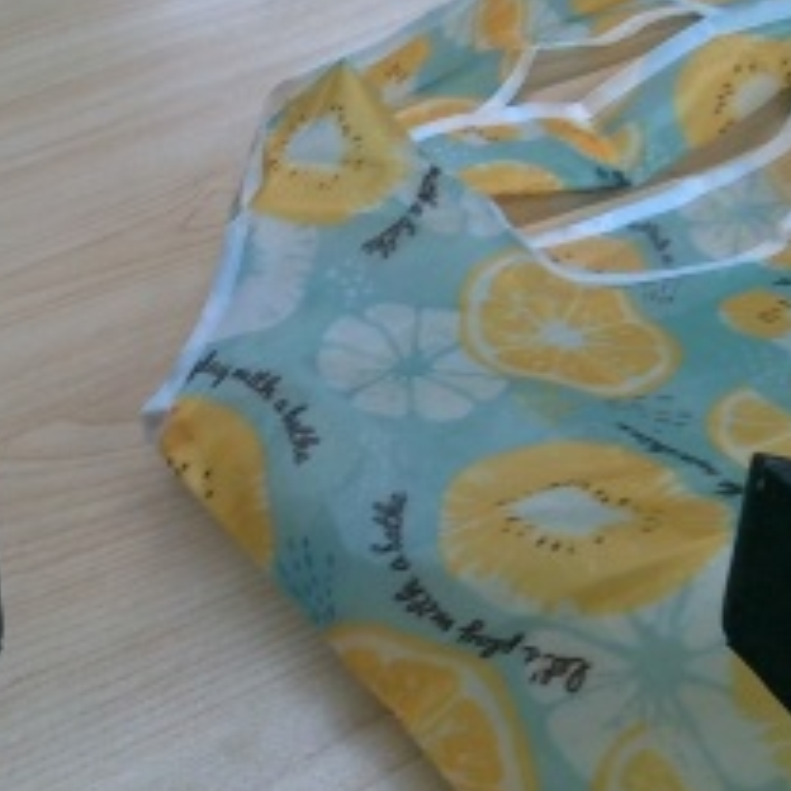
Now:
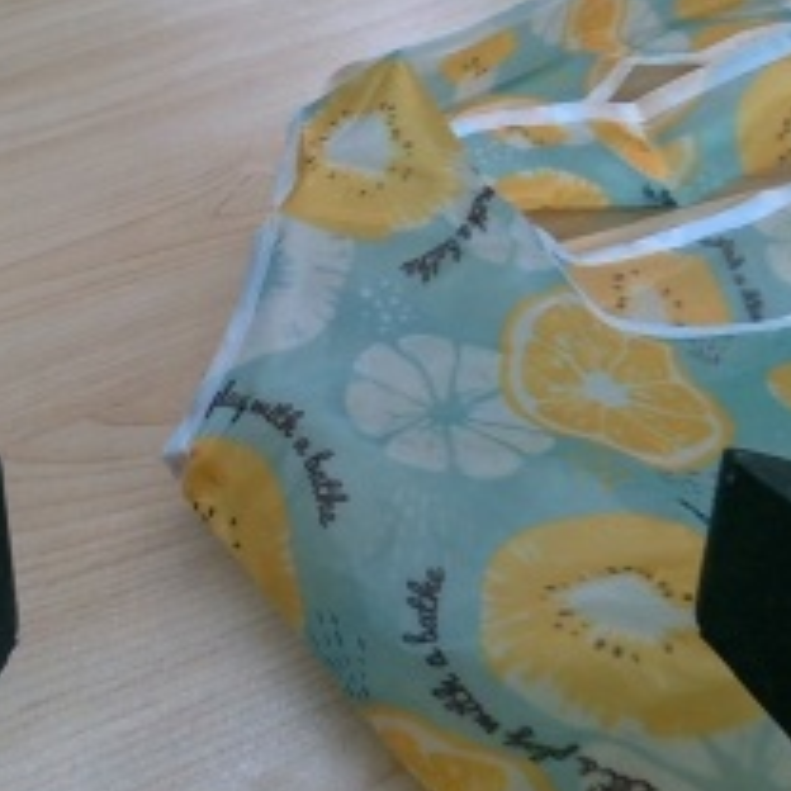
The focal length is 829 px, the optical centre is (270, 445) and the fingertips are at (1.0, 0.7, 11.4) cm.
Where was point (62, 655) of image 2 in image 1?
[44, 635]
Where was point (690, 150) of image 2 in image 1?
[636, 135]
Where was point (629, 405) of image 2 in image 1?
[584, 345]
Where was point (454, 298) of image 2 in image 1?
[413, 269]
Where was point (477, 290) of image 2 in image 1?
[434, 260]
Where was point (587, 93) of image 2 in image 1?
[500, 85]
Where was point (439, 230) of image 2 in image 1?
[392, 209]
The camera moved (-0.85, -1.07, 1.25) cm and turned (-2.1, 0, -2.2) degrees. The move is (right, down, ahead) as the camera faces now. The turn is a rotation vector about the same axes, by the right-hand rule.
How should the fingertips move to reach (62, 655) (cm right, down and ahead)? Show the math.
Same point in image 1: (44, 635)
Lens distortion: small
With the camera's turn undone = (44, 635) rotated by (2.1, 0, 2.2) degrees = (39, 595)
Parallax in y = 595 - 655 = -60 px
Pixels from centre = 595 - 445 = 150 px
Depth = (focal length × move down - pixels from centre × move ahead) / parallax = (829 × (-1.07) - 150 × 1.25) / (-60) = (-887.03 - 187.5) / (-60) = -1074.53 / (-60) = 17.9 cm
Right of the camera = (x - centre x) × depth / focal length = (62 - 270) × 17.9 / 829 = -4.5 cm
Down from the camera = (y - centre y) × depth / focal length = (655 - 445) × 17.9 / 829 = 4.5 cm
Offset = (right, down, depth) - fingertips = (-4.5, 4.5, 17.9) - (1.0, 0.7, 11.4) = (-5.5, 3.8, 6.5) cm
Is that point where the fingertips would close? no
